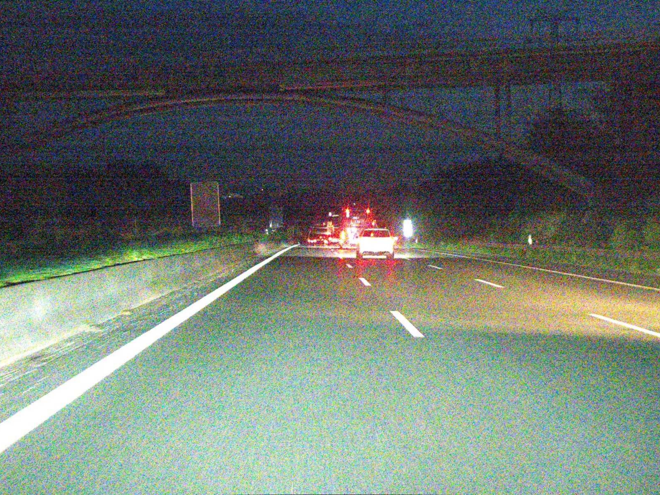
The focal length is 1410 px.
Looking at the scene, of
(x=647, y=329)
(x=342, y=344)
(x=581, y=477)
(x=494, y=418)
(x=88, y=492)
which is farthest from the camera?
(x=647, y=329)

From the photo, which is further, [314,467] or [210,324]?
[210,324]

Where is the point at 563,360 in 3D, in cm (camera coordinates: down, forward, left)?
(129, 1622, -268)

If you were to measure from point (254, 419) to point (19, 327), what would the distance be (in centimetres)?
564

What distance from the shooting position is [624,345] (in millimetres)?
18516

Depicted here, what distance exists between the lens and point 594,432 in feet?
34.9

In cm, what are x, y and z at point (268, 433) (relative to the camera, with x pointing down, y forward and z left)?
(136, 1041, 45)

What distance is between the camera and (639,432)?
10.7 m

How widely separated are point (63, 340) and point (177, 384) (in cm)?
461

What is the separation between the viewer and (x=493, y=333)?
66.9 feet

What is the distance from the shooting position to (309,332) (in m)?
19.9

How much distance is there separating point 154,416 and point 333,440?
5.79 ft

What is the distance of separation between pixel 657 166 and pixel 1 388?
196ft

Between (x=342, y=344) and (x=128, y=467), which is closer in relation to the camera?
(x=128, y=467)

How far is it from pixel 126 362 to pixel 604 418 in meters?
6.14

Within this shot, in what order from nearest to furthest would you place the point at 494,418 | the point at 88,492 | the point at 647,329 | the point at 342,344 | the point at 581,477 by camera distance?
the point at 88,492 → the point at 581,477 → the point at 494,418 → the point at 342,344 → the point at 647,329

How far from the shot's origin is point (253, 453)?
960 cm

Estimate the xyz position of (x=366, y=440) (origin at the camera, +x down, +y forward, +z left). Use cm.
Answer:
(136, 1004, -26)

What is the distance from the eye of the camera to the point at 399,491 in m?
8.11

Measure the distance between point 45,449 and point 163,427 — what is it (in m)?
1.29

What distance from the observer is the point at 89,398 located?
1236 centimetres

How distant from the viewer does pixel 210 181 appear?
65397 mm

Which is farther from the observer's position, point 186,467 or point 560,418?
point 560,418
